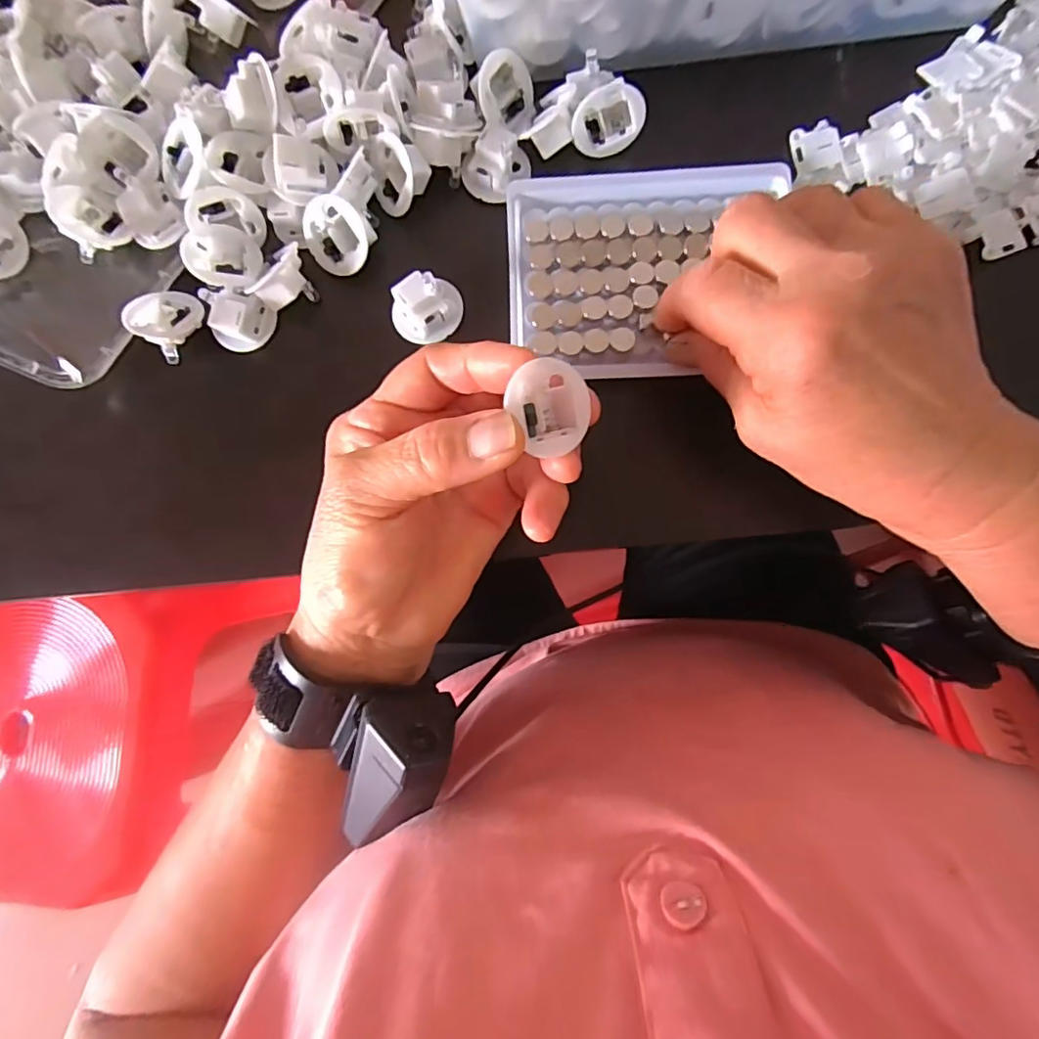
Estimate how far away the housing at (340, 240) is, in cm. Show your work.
Edges: (335, 194), (335, 276)
Actual size ≈ 3.8 cm
Apparent size = 276 − 194 = 82 px
Focal length ≈ 560 px
Distance from the camera = focal length × actual size / apparent size = 560 × 3.8 / 82 = 26.0 cm
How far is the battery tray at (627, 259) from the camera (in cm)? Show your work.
Edges: (508, 193), (788, 191)
Actual size ≈ 13.0 cm
Apparent size = √((788 − 508)² + (193 − 191)²) = 280 px
Distance from the camera = focal length × actual size / apparent size = 560 × 13.0 / 280 = 26.0 cm
